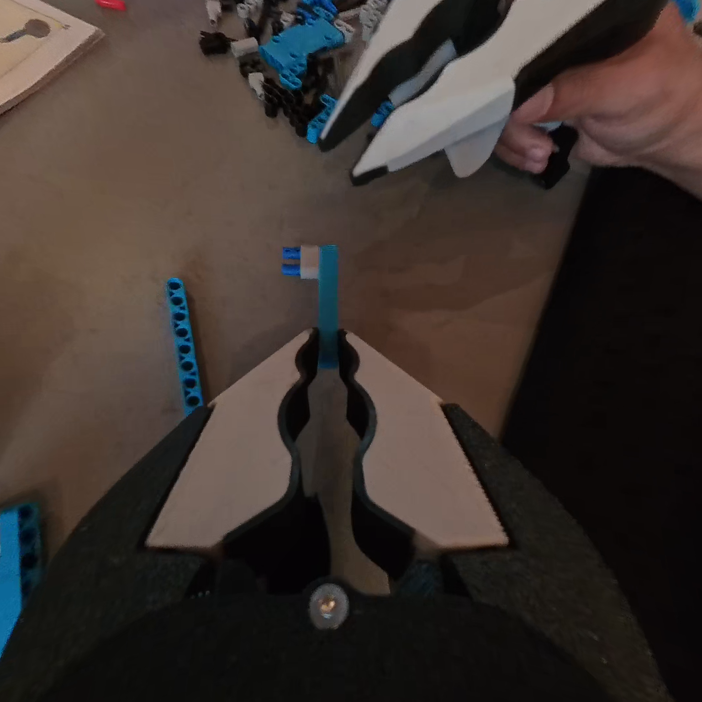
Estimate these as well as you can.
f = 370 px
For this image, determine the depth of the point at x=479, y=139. 6.9 inches
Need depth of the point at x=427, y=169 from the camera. 9.5 inches
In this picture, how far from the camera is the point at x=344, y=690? 1.7 inches
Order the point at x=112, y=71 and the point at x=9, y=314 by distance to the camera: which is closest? the point at x=9, y=314
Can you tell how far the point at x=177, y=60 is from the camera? 9.0 inches
